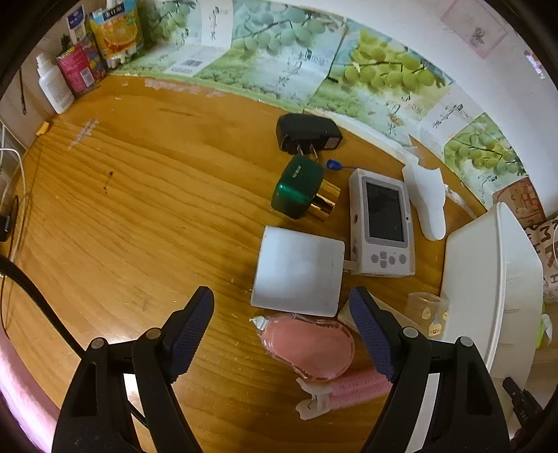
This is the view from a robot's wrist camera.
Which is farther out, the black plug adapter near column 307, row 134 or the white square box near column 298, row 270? The black plug adapter
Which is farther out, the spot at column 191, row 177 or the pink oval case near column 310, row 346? The spot at column 191, row 177
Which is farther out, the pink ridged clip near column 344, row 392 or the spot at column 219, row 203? The spot at column 219, row 203
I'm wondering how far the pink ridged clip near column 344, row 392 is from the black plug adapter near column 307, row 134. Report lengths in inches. 8.4 in
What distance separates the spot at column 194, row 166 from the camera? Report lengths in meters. 0.176 m
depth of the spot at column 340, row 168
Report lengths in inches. 7.7 in
